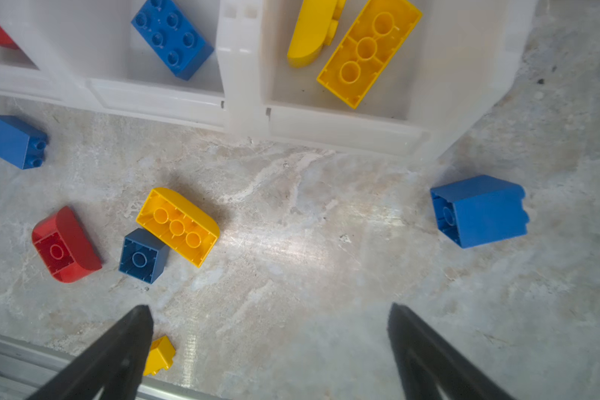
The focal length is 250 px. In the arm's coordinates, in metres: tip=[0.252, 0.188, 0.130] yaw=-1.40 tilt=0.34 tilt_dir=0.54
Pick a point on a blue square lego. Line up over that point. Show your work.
Blue square lego: at (17, 143)
Going straight down, the gripper lands at: (296, 218)
Error right in the picture: about -0.239 m
Error up in the picture: about 0.056 m
Picture right, in the arm's axes = (cos(yaw), sin(yaw)) = (cos(-1.40), sin(-1.40)) = (0.170, -0.985)
Picture up, in the arm's axes = (-sin(yaw), cos(yaw)) = (0.985, 0.170)
Move = error right * picture right + error up * picture up = -0.239 * (0.170, -0.985) + 0.056 * (0.985, 0.170) = (0.015, 0.245) m
Target = tip + move = (0.252, 0.188) + (0.015, 0.245) = (0.267, 0.433) m
Length of the move = sqrt(0.015^2 + 0.245^2) = 0.245 m
Already lined up (within 0.02 m)? 0.245 >= 0.02, so no
